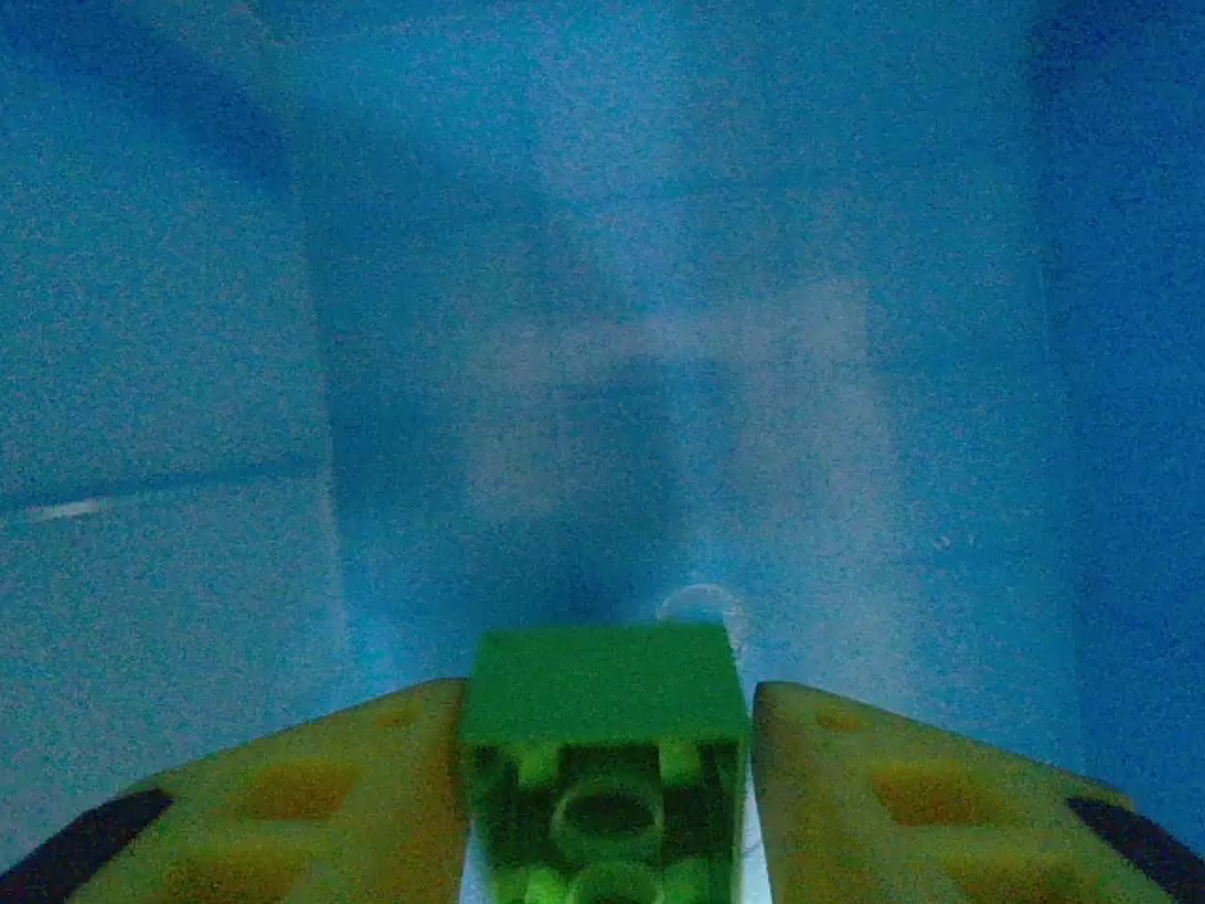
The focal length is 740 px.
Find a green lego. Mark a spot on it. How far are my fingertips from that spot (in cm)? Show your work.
Where the fingertips would meet: pixel (612, 720), depth ~ 9.3 cm
Green lego: pixel (605, 735), depth ~ 8.0 cm
Forward = object depth - fingertip depth = 8.0 - 9.3 = -1.3 cm
Right of the fingertips ~ -0.1 cm
Down from the fingertips ~ -0.3 cm
Distance = sqrt(forward**2 + right**2 + down**2) = sqrt((-1.3)**2 + (-0.1)**2 + (-0.3)**2) = 1.3 cm
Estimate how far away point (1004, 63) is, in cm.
11.6
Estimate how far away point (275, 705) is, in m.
0.111
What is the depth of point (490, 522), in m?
0.130
